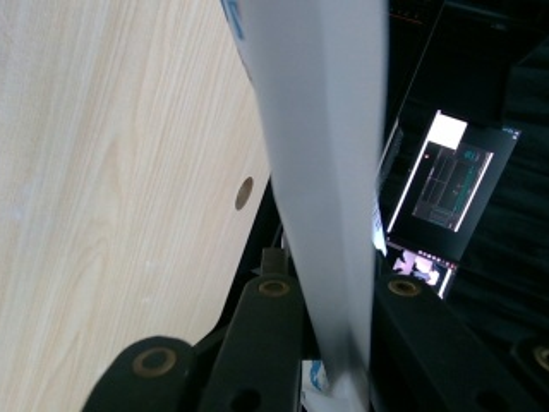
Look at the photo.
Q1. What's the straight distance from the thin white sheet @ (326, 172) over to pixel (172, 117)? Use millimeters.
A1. approximately 261 mm

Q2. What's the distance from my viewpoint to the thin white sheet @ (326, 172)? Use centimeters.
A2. approximately 6.2 cm

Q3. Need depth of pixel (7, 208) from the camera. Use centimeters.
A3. approximately 19.8 cm

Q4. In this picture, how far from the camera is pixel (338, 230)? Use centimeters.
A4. approximately 6.5 cm

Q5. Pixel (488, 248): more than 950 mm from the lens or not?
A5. yep

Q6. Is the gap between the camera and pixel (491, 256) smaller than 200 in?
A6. yep

